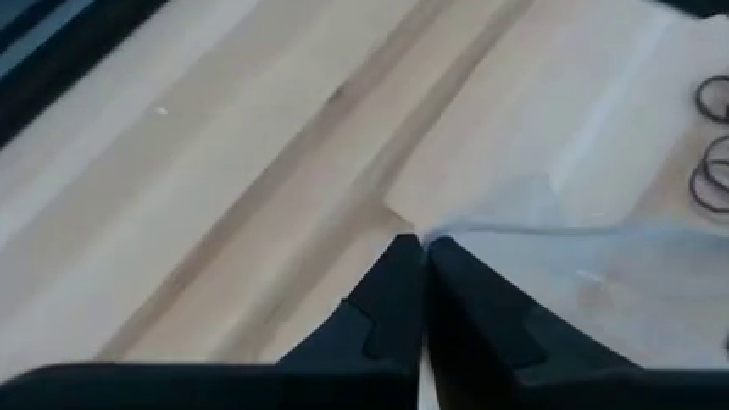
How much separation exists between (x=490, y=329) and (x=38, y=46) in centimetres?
34.1

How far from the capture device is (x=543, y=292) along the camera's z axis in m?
0.250

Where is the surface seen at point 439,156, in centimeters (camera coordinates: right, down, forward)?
(3.9, -2.5, 28.4)

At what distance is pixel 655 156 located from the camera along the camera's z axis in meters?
0.272

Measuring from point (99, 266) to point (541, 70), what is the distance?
25.6 centimetres

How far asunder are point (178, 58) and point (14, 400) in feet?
1.067

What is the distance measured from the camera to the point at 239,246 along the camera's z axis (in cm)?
27.5

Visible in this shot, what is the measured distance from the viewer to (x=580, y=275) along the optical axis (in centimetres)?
25.2

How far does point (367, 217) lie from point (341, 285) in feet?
0.119

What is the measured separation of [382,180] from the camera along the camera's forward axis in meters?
0.282

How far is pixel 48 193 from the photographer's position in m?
0.298

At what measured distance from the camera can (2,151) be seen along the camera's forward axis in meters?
0.313

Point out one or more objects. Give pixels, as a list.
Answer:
- clear bag [456,229]

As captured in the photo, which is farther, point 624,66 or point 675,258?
point 624,66

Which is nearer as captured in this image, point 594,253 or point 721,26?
point 594,253

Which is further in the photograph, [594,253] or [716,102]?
[716,102]

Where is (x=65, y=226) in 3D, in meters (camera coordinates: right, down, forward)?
(-0.158, 0.011, 0.289)

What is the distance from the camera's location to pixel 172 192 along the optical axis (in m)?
0.291
